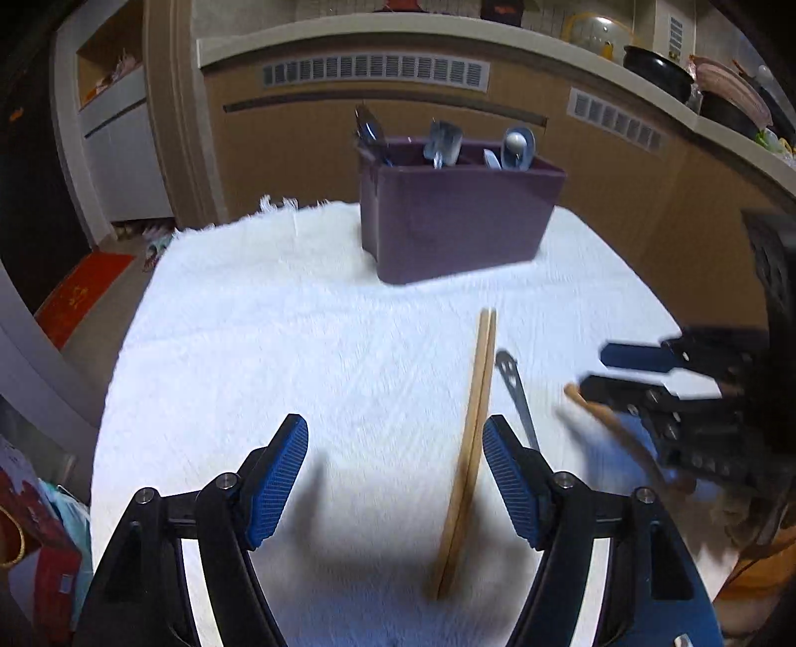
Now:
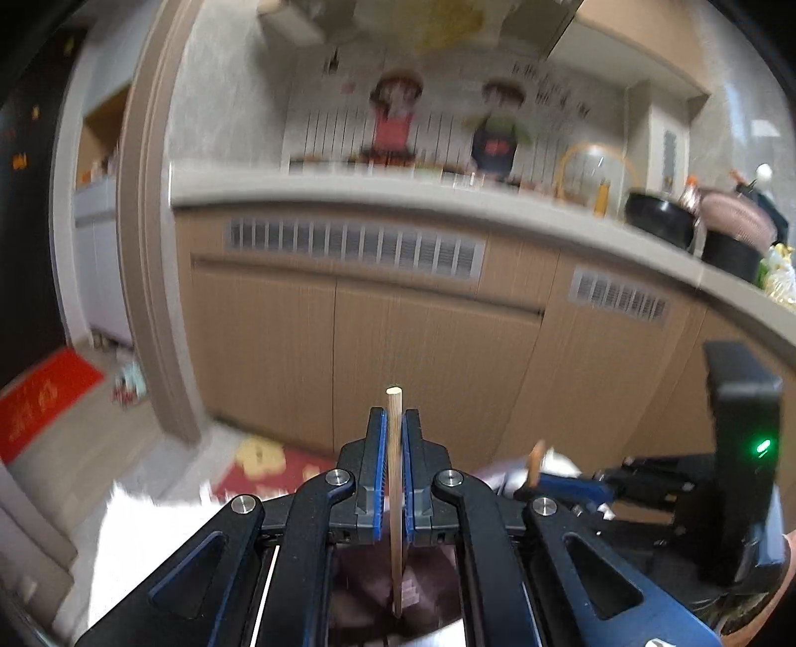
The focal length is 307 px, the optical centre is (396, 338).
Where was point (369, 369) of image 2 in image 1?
hidden
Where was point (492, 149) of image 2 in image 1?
[500, 10]
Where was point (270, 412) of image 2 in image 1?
hidden
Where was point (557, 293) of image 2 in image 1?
[557, 107]
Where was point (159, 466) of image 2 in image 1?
hidden
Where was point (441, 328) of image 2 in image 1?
hidden
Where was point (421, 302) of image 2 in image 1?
[438, 109]
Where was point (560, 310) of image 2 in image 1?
[560, 122]
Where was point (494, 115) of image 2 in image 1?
out of view
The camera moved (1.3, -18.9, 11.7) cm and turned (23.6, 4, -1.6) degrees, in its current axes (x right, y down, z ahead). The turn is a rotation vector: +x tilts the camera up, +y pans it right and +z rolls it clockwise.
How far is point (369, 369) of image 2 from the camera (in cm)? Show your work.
Match in image 1: hidden, so can't triangulate
Estimated depth ≈ 71.3 cm
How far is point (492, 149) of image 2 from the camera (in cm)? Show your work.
Match in image 1: (500, 10)
Lens distortion: too large to triangulate
Estimated depth ≈ 92.7 cm
